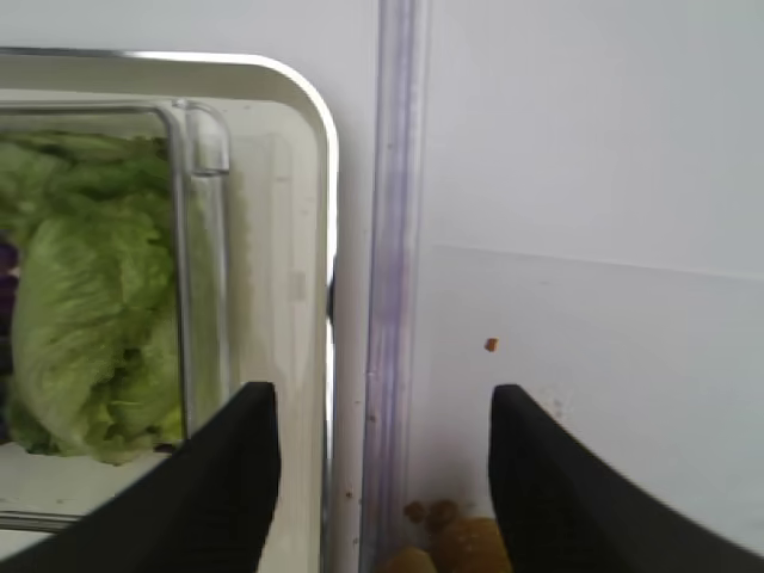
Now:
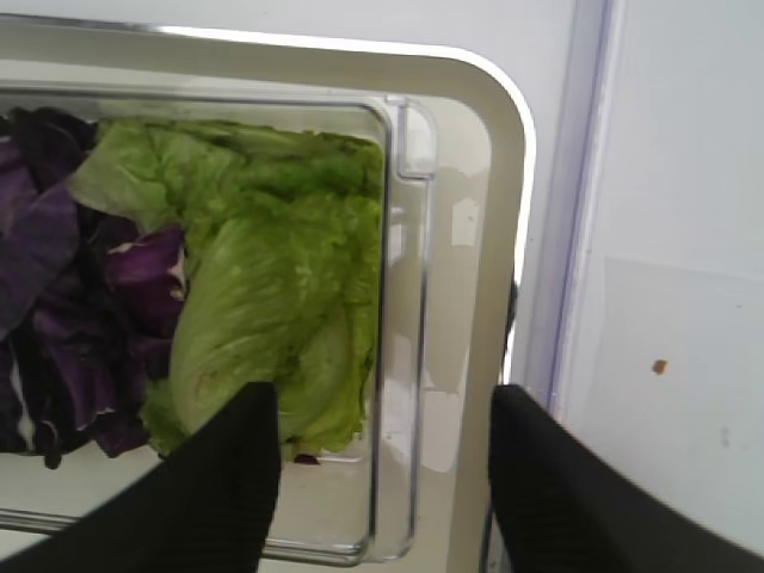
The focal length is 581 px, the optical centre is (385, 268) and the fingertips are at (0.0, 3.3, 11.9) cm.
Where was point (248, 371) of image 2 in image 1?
[86, 364]
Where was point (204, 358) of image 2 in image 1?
[40, 353]
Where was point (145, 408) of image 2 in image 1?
[9, 405]
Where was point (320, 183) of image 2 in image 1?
[142, 184]
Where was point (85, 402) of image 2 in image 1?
out of view
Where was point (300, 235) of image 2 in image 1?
[120, 233]
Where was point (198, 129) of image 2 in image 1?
[28, 139]
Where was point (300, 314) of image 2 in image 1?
[126, 307]
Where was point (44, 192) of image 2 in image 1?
out of view
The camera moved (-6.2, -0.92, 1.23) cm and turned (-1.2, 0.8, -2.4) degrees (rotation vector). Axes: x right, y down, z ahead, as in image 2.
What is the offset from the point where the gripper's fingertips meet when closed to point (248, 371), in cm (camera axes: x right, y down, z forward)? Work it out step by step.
In image 1: (86, 364)
Lens distortion: small
With the camera's turn undone = (86, 364) rotated by (1.2, -0.8, 2.4) degrees = (73, 339)
Disparity in x = 73 − 248 = -175 px
Pixels from centre = 73 − 385 = -312 px
Depth = (focal length × move right − pixels from centre × move ahead) ÷ disparity = (581 × (-6.2) − (-312) × 1.23) ÷ (-175) = (-3602.2 − (-383.76)) ÷ (-175) = -3218.44 ÷ (-175) = 18.4 cm
Right of the camera = (x − centre x) × depth ÷ focal length = (248 − 385) × 18.4 ÷ 581 = -4.3 cm
Down from the camera = (y − centre y) × depth ÷ focal length = (371 − 268) × 18.4 ÷ 581 = 3.3 cm
Offset = (right, down, depth) − fingertips = (-4.3, 3.3, 18.4) − (0.0, 3.3, 11.9) = (-4.3, 0.0, 6.5) cm
Is that point where the fingertips would close? no
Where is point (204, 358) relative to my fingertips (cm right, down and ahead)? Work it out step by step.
In image 1: (40, 353)
Lens distortion: small
With the camera's turn undone = (40, 353) rotated by (1.2, -0.8, 2.4) degrees = (27, 327)
Disparity in x = 27 − 204 = -177 px
Pixels from centre = 27 − 385 = -358 px
Depth = (focal length × move right − pixels from centre × move ahead) ÷ disparity = (581 × (-6.2) − (-358) × 1.23) ÷ (-177) = (-3602.2 − (-440.34)) ÷ (-177) = -3161.86 ÷ (-177) = 17.9 cm
Right of the camera = (x − centre x) × depth ÷ focal length = (204 − 385) × 17.9 ÷ 581 = -5.6 cm
Down from the camera = (y − centre y) × depth ÷ focal length = (358 − 268) × 17.9 ÷ 581 = 2.8 cm
Offset = (right, down, depth) − fingertips = (-5.6, 2.8, 17.9) − (0.0, 3.3, 11.9) = (-5.6, -0.5, 6.0) cm
Is that point where the fingertips would close? no
